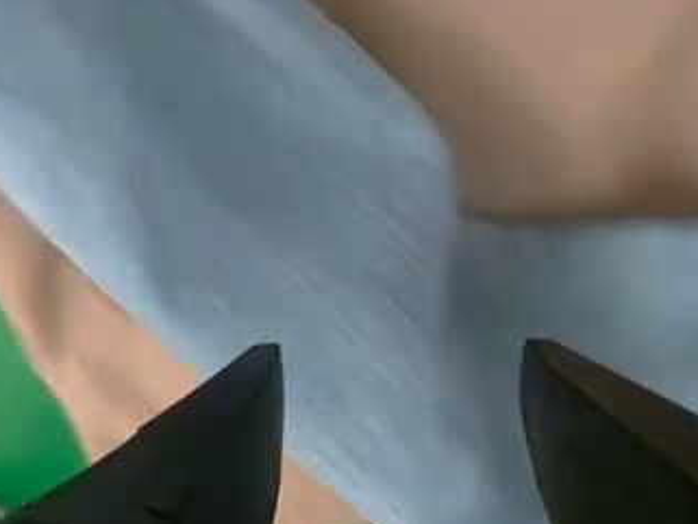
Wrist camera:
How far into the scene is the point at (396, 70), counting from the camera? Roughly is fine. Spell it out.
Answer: One hundred eighty millimetres.
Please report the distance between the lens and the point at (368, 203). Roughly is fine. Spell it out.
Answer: One hundred seventy-one millimetres.
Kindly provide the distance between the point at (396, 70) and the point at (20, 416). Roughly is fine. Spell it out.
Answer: Two hundred twenty-seven millimetres.
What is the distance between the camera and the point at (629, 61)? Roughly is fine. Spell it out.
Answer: One hundred sixty-nine millimetres.
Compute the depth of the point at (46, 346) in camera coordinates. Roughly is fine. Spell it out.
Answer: Two hundred thirty-four millimetres.
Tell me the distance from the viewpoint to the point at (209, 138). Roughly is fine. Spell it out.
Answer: One hundred sixty-five millimetres.
